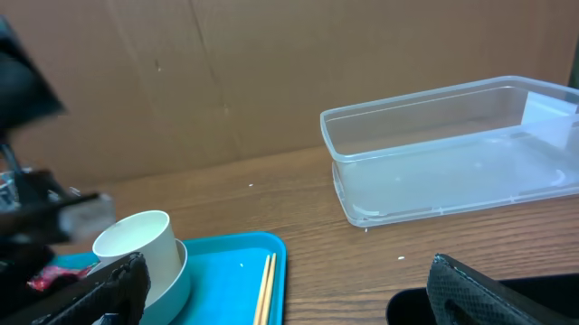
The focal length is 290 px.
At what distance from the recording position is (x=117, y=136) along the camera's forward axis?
0.64 metres

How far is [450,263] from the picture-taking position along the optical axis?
0.08m

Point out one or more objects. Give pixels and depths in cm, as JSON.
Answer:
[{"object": "cup", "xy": [136, 244], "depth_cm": 29.7}]

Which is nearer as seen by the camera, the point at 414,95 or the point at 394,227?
the point at 394,227

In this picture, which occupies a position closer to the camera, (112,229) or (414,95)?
(112,229)

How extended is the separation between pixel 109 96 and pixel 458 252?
2.165 feet

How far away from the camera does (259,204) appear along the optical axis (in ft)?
1.56

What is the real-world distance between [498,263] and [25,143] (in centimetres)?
89.4

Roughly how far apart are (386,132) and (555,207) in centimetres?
23.5

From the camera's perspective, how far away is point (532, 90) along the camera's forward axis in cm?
42.1

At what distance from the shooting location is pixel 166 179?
64.5cm

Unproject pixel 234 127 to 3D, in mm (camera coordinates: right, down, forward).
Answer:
(-110, -71, 621)

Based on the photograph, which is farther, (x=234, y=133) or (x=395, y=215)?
(x=234, y=133)

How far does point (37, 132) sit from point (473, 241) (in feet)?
2.74

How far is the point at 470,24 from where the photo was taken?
51.3cm

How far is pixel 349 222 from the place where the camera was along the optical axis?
1.282 ft

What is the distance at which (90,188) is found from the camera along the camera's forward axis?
690mm

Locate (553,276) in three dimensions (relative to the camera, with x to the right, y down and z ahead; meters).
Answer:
(0.198, 0.086, 0.217)
